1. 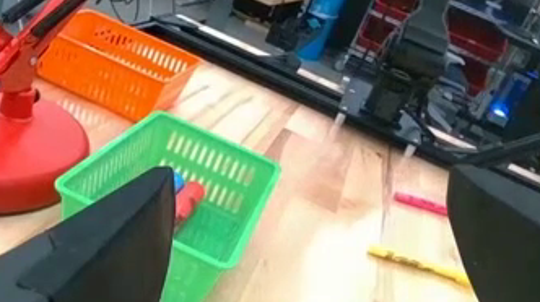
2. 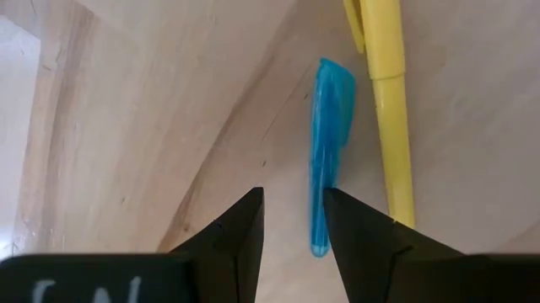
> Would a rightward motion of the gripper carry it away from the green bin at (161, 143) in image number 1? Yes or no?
Yes.
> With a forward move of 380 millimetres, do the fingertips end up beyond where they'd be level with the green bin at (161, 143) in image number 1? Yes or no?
Yes.
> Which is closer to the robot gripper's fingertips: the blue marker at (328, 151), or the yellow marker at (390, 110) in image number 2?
blue marker
